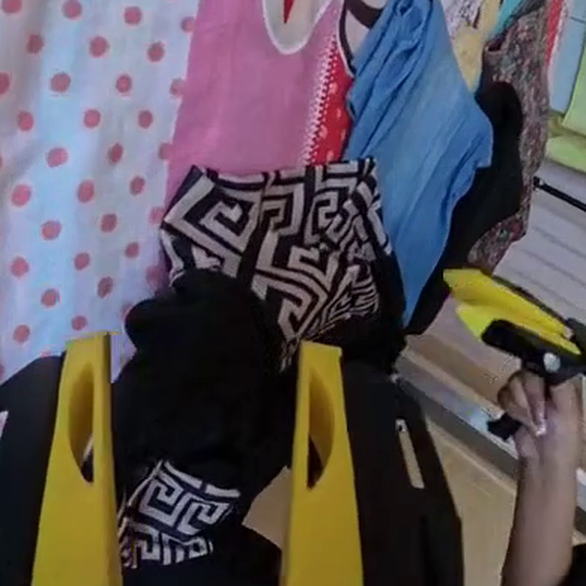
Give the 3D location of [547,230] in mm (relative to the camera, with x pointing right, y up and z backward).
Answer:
(1164, 305, -1789)

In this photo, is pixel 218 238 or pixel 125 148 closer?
pixel 125 148

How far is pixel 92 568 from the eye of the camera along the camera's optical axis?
0.179ft

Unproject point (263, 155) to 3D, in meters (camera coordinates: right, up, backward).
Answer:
(-0.013, 0.067, -0.203)

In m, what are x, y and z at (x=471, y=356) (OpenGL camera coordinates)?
(0.924, -0.303, -2.106)

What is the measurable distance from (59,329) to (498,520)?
55.31 inches

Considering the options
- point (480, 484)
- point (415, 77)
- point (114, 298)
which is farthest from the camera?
point (480, 484)

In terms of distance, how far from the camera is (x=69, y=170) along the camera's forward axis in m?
0.13

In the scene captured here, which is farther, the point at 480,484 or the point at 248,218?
the point at 480,484

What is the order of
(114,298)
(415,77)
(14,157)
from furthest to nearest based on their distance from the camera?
1. (415,77)
2. (114,298)
3. (14,157)

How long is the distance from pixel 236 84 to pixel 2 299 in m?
0.13

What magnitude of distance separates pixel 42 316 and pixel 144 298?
4.7 cm

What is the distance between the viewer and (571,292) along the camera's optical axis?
1.76m

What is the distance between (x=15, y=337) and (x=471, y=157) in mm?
424

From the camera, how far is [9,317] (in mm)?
127

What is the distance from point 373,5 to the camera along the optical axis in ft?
0.73

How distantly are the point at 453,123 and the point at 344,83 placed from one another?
0.17 metres

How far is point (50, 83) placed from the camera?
0.11 m

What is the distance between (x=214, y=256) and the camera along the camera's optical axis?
0.627 feet

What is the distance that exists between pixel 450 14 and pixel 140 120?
0.985ft

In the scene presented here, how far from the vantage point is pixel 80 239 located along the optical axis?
0.463 feet

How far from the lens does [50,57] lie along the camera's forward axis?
10.8 cm

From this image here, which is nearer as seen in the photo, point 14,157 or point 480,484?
point 14,157
